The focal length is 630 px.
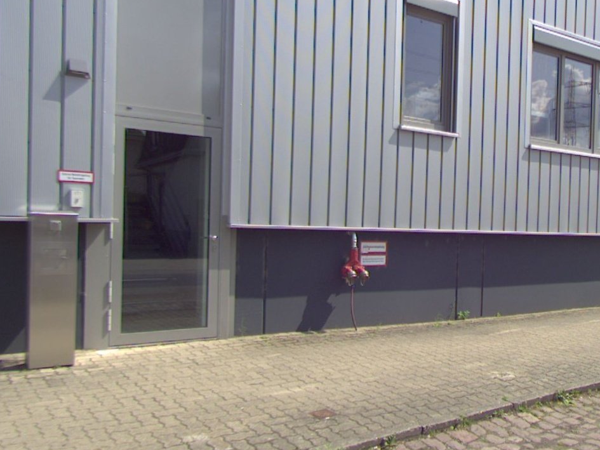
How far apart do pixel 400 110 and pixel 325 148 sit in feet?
3.97

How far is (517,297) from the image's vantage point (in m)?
9.40

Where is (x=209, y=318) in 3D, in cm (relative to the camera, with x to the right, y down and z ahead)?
(-94, 97, 707)

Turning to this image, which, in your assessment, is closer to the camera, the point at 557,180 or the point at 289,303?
the point at 289,303

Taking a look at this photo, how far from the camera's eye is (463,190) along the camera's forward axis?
861 cm

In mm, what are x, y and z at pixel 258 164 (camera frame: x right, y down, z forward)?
(-436, -647, 7184)

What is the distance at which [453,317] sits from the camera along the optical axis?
879 centimetres

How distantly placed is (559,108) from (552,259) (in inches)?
146

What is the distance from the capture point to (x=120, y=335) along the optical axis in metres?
6.65

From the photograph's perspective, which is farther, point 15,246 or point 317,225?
point 317,225

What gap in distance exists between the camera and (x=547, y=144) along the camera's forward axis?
31.3 feet

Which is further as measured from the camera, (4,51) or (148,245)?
(148,245)

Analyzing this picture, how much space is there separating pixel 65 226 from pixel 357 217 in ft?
10.9

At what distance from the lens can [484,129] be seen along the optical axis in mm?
8772

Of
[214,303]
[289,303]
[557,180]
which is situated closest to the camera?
[214,303]

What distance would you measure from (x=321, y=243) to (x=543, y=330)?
3196mm

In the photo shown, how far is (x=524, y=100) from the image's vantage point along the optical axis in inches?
359

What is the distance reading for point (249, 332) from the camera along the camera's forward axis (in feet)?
24.2

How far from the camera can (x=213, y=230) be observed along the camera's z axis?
698cm

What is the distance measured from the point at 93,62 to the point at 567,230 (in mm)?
7190

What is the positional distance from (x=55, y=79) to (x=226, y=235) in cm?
218

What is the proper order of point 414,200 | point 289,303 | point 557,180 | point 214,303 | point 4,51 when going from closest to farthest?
point 4,51
point 214,303
point 289,303
point 414,200
point 557,180

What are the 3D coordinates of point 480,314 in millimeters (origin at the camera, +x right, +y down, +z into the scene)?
(2658, 1278, 9018)
